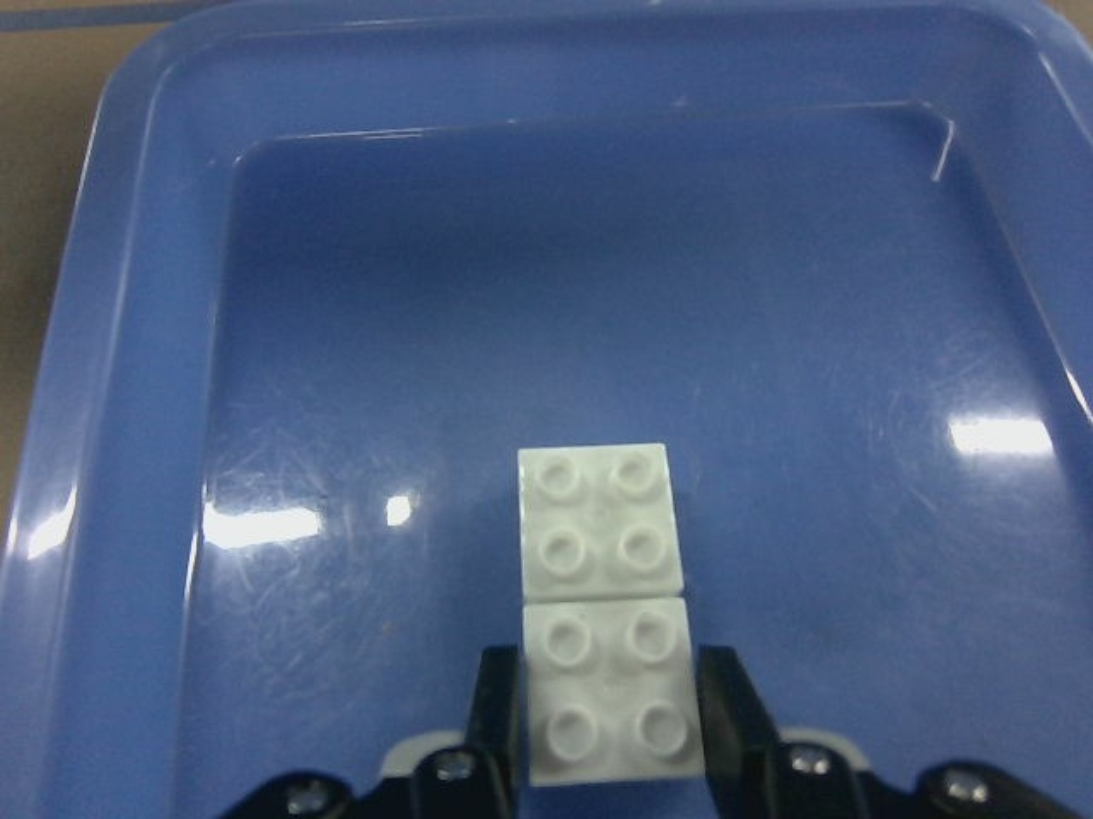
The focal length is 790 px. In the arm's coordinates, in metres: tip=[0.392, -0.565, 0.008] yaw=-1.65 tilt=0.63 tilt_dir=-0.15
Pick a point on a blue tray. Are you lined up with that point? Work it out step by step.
Blue tray: pixel (388, 248)
Going straight down, the gripper lands at: (608, 695)
Offset right in the picture ≈ -0.055 m
Offset up in the picture ≈ 0.120 m
Picture right, in the arm's axes = (cos(yaw), sin(yaw)) = (cos(-1.65), sin(-1.65)) = (-0.079, -0.997)
Picture up, in the arm's axes = (-sin(yaw), cos(yaw)) = (0.997, -0.079)
Move = offset right * picture right + offset up * picture up = -0.055 * (-0.079, -0.997) + 0.120 * (0.997, -0.079) = (0.124, 0.045) m
Target = tip + move = (0.392, -0.565) + (0.124, 0.045) = (0.516, -0.520) m
Length of the move = sqrt(0.124^2 + 0.045^2) = 0.132 m
Lined up (within 0.02 m)? 0.132 >= 0.02, so no
